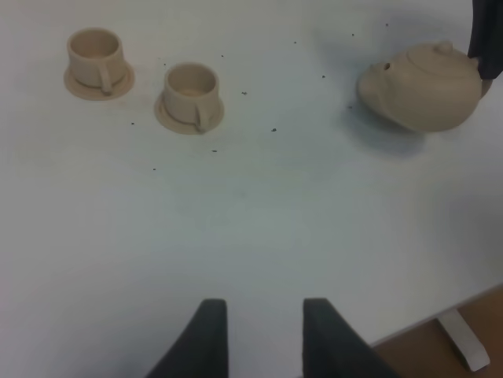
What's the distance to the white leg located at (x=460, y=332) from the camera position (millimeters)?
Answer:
Approximately 802 mm.
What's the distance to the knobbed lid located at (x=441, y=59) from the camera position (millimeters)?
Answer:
Approximately 443 mm.
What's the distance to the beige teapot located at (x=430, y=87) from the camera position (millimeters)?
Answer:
Approximately 432 mm.
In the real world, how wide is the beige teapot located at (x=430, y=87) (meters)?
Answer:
About 0.091 m.
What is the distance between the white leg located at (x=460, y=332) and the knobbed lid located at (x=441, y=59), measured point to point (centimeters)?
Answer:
I'd say 53.4 cm.
